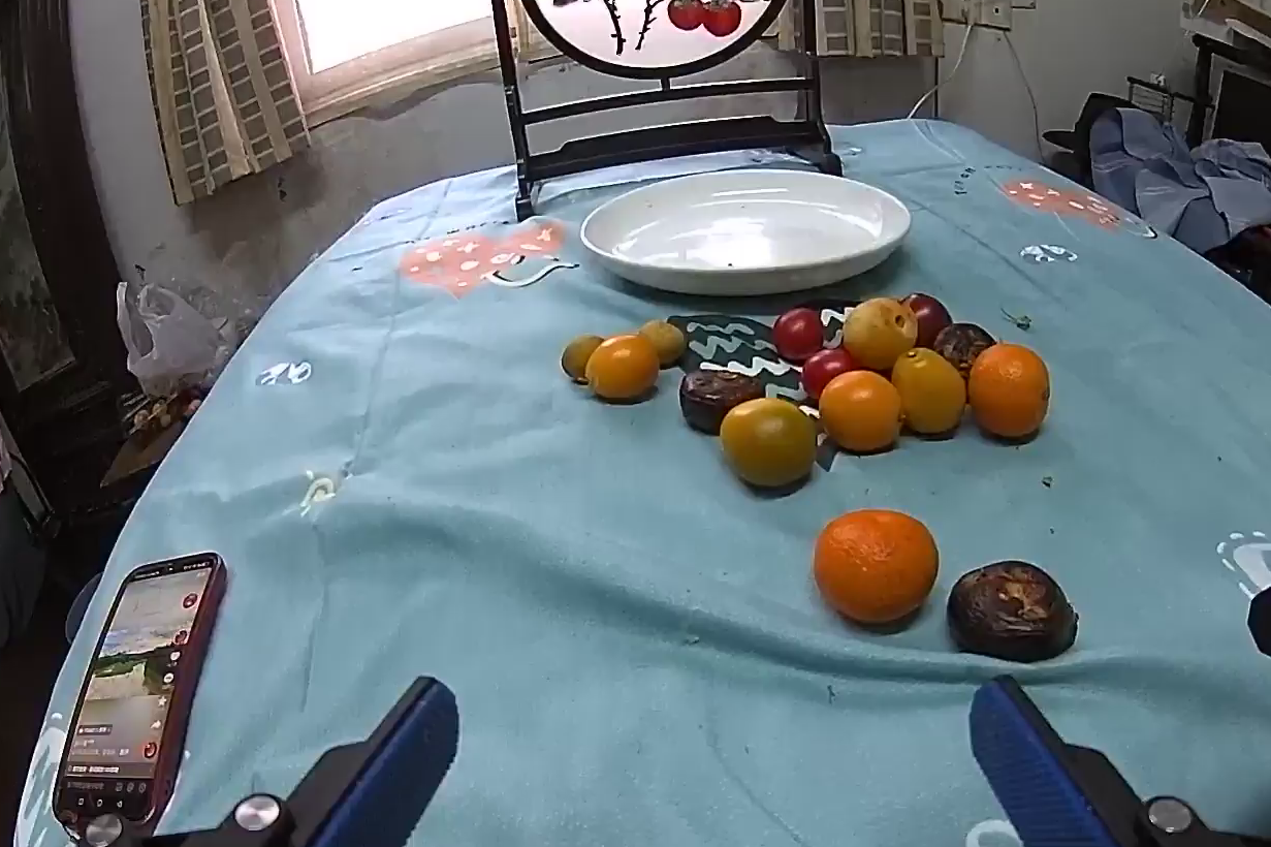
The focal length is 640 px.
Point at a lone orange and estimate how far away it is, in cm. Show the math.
Position in the image: (876, 565)
Endpoints: (812, 569), (938, 569)
Apparent span = 938 - 812 = 126 px
Real span: about 4.4 cm
Depth = focal length * real span / apparent span = 640 * 4.4 / 126 = 22.3 cm
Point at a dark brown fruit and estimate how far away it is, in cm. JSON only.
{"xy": [1012, 612], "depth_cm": 19.0}
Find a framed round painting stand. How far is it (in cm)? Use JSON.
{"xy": [656, 21], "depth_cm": 54.8}
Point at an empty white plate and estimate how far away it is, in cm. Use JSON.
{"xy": [749, 232], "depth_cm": 48.9}
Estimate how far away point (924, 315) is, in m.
0.33
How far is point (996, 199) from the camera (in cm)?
53.5
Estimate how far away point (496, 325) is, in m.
0.41
